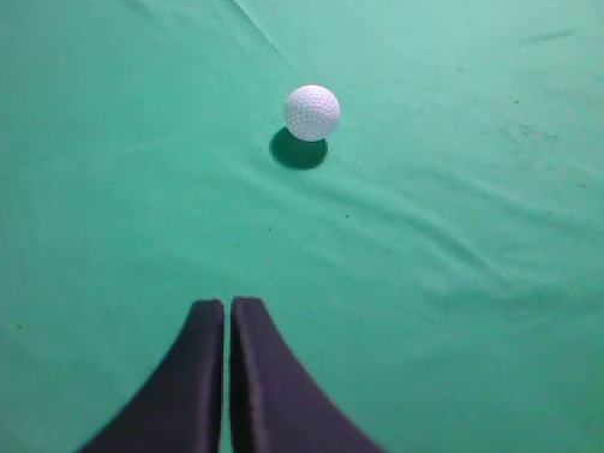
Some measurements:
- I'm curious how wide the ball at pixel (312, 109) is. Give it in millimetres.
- 38 mm.
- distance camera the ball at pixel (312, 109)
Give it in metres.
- 0.407 m.
